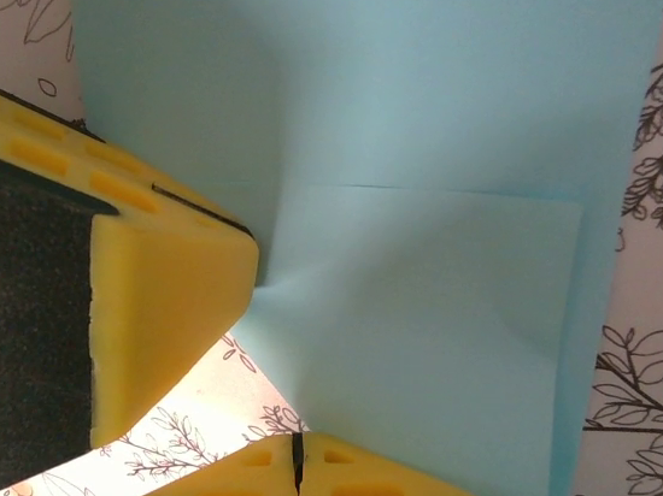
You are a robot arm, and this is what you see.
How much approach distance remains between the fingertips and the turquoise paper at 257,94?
22 mm or so.
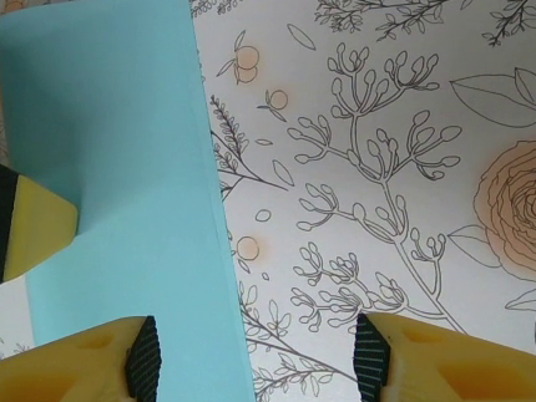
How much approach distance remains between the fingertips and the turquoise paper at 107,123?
125 mm or so.
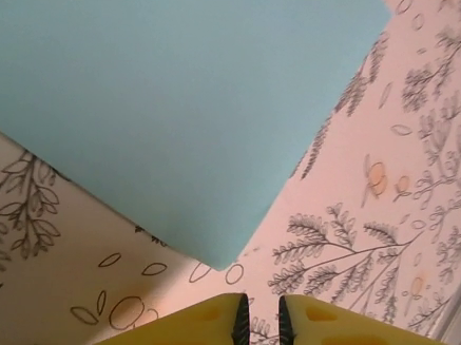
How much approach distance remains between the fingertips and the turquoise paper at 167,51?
28 mm or so.
